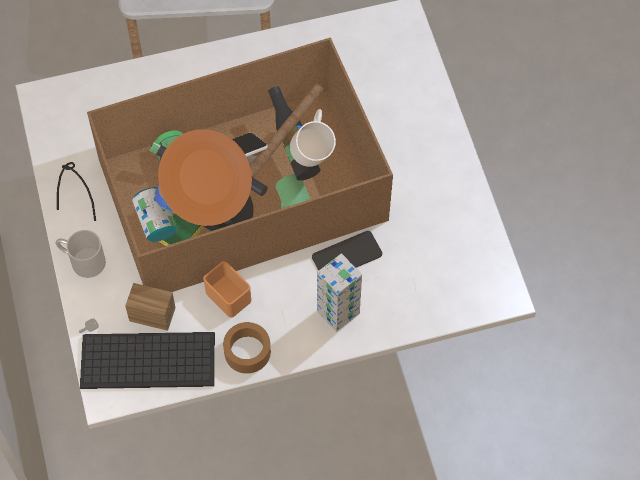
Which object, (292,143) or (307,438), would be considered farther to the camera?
(307,438)

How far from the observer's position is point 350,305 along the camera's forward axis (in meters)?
3.378

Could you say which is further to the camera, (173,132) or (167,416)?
(167,416)

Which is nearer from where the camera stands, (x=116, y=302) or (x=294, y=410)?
(x=116, y=302)

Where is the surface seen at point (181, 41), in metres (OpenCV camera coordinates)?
(-0.435, -0.623, 4.715)

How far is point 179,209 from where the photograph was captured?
341.5cm

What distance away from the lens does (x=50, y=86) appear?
375.1 cm

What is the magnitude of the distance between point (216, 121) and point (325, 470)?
103.0 cm

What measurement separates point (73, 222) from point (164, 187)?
0.965 feet

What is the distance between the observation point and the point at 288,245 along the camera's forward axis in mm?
3500

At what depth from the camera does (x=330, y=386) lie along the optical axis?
13.725 ft

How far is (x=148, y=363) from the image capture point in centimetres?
339.0

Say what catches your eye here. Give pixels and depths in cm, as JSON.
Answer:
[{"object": "phone", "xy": [352, 248], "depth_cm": 353.5}, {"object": "bin", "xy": [227, 289], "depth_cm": 349.1}]

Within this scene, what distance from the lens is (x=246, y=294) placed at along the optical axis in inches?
134.73

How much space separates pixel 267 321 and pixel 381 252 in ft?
1.042

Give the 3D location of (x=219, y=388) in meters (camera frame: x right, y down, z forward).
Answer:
(-0.226, 0.334, 3.381)

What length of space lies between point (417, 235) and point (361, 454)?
2.646 ft

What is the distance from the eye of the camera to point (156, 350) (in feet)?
11.181
